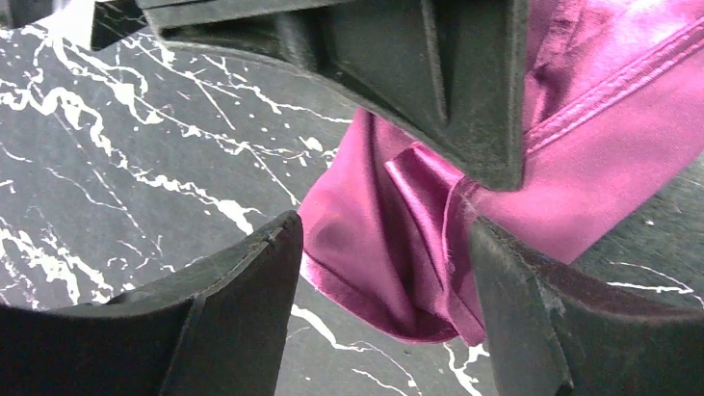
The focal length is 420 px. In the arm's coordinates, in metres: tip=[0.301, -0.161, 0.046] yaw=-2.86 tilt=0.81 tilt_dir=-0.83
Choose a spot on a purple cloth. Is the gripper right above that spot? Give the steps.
Purple cloth: pixel (669, 19)
Going straight down, the gripper lands at: (402, 209)
Offset right in the picture ≈ 0.084 m
Offset up in the picture ≈ 0.066 m
Picture right, in the arm's axes = (cos(yaw), sin(yaw)) = (cos(-2.86), sin(-2.86)) = (-0.961, -0.278)
Picture up, in the arm's axes = (-sin(yaw), cos(yaw)) = (0.278, -0.961)
Move = offset right * picture right + offset up * picture up = 0.084 * (-0.961, -0.278) + 0.066 * (0.278, -0.961) = (-0.062, -0.087) m
Goal = tip + move = (0.301, -0.161) + (-0.062, -0.087) = (0.239, -0.248) m
Distance to move = sqrt((-0.062)^2 + (-0.087)^2) = 0.107 m
Lined up (within 0.02 m)? 0.107 >= 0.02, so no
